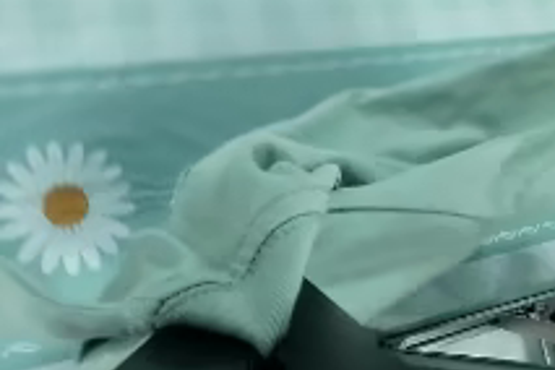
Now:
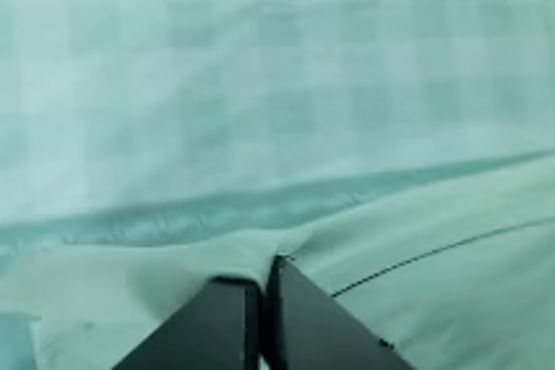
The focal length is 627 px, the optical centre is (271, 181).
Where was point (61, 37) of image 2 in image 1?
out of view
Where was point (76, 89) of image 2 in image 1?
out of view
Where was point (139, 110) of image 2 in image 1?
out of view
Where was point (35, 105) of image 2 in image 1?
out of view
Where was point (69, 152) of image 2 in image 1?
out of view
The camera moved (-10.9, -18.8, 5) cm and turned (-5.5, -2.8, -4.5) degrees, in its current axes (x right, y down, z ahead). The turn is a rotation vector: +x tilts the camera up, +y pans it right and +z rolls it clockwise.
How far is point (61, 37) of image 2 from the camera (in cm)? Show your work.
Match in image 1: out of view, so can't triangulate
Estimated depth ≈ 48.8 cm
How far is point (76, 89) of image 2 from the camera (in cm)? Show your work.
Match in image 1: out of view, so can't triangulate
Estimated depth ≈ 48.7 cm
